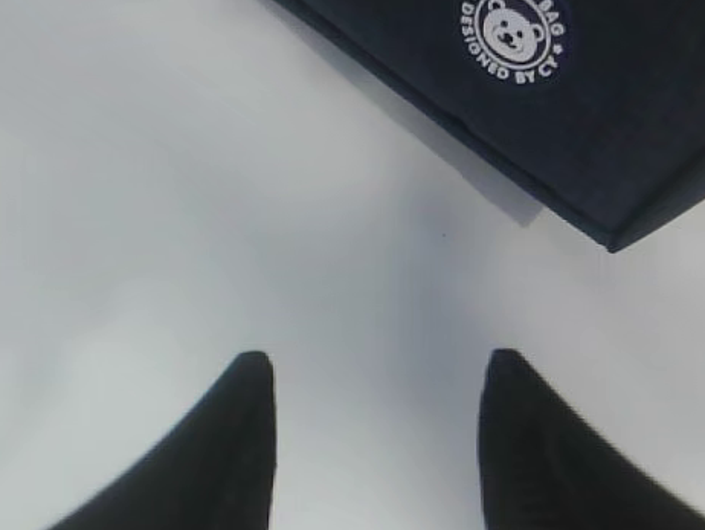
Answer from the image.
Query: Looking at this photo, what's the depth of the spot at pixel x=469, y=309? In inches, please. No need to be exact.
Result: 12 inches
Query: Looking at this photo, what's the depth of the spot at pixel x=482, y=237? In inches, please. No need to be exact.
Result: 12 inches
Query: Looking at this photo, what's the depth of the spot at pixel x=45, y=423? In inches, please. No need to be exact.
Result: 11 inches
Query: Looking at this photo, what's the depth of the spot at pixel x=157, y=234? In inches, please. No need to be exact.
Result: 12 inches
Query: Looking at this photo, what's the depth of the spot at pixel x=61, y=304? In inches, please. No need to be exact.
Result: 11 inches
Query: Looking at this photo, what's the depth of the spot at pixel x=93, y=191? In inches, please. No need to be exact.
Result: 12 inches
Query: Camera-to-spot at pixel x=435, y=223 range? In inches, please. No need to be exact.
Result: 12 inches
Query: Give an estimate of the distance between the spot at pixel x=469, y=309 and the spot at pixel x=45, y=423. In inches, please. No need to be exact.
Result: 6 inches
